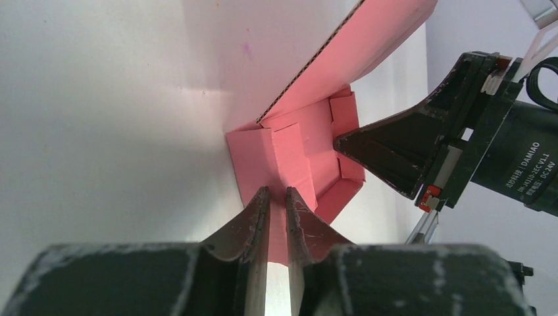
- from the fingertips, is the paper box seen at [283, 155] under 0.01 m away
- No
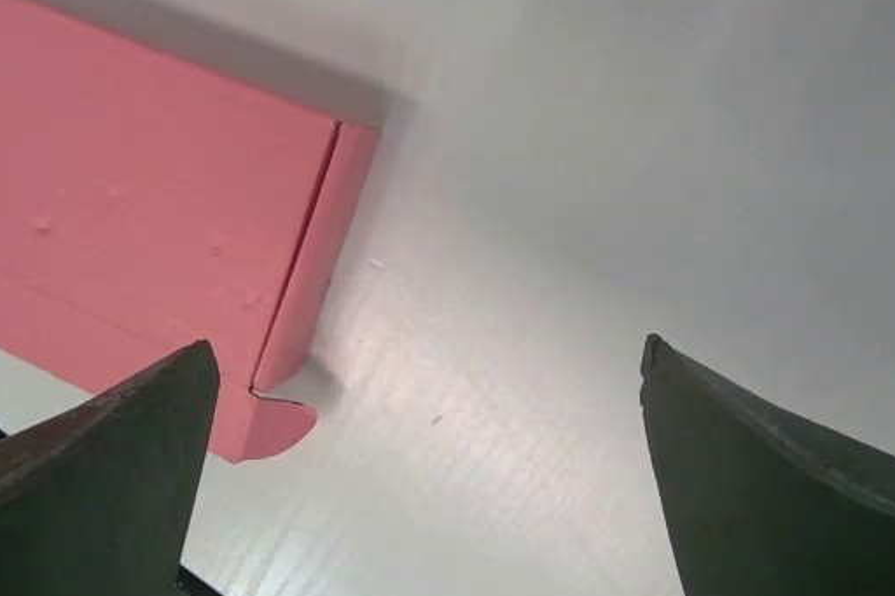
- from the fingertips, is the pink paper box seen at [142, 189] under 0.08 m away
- No
